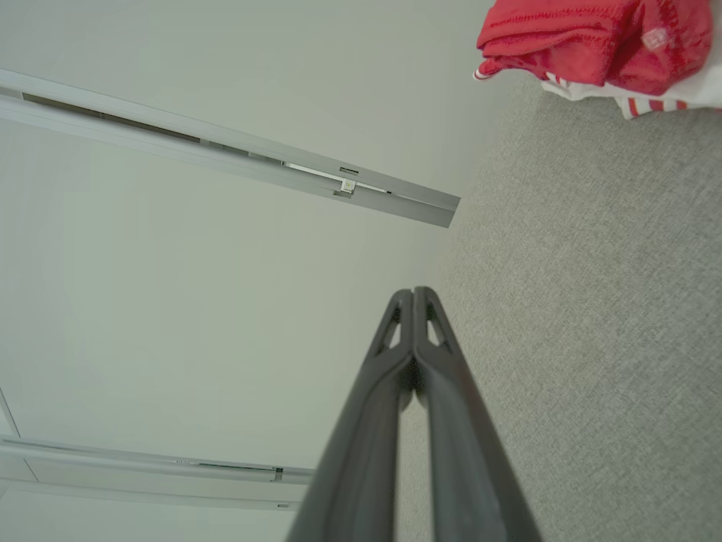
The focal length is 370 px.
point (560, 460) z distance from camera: 18cm
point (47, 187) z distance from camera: 77cm
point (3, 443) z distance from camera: 119cm
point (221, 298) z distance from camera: 91cm
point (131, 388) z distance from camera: 108cm
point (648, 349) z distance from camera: 15cm
